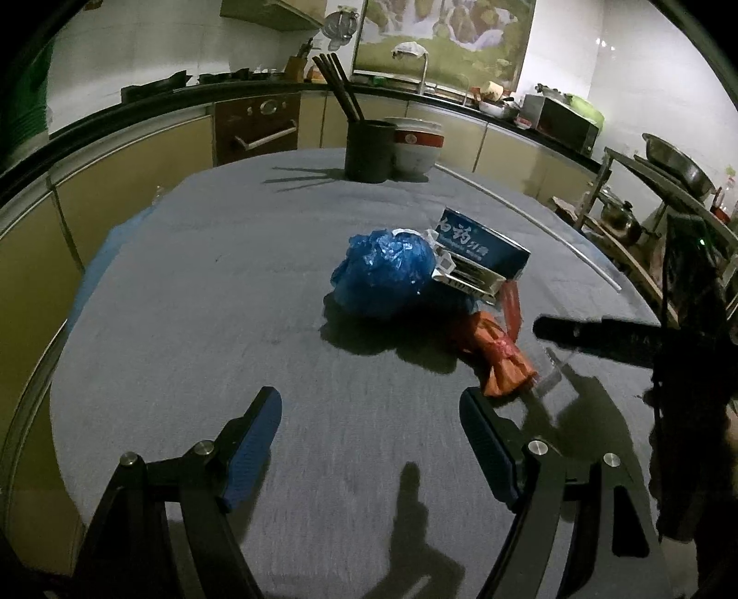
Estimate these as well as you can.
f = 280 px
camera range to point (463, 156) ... 126 cm
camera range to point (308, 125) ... 120 cm
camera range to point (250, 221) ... 29 cm
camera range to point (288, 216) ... 31 cm
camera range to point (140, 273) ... 21 cm
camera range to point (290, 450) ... 14 cm
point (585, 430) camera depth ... 16 cm
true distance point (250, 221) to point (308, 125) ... 128 cm
